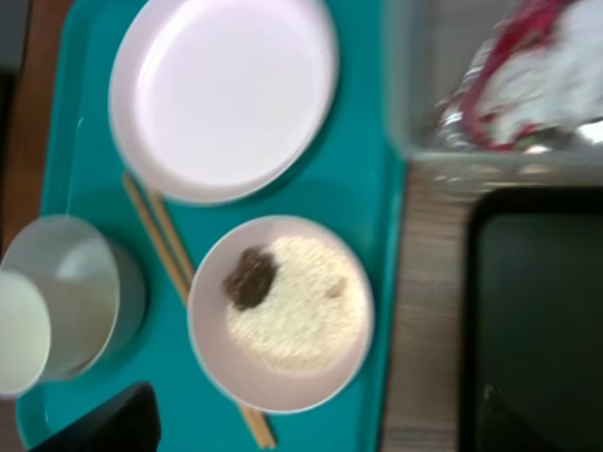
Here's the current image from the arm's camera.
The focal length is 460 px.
Operator: How far is the white cup at (40, 319) in front of your fingers, counting only the gripper's forward direction? Give it in cm. Tell me briefly.
Robot: Something like 17 centimetres.
Operator: In the direction the gripper is pointing, how far off is the small dish at (274, 391)? Give it in cm. Tell me briefly.
Robot: 16 centimetres forward.
Operator: If you want to line up with the white cup at (40, 319), is it a left or a right move? Tell me briefly.
Robot: Left.
Operator: to reach the small dish at (274, 391) do the jaws go right?
Robot: No.
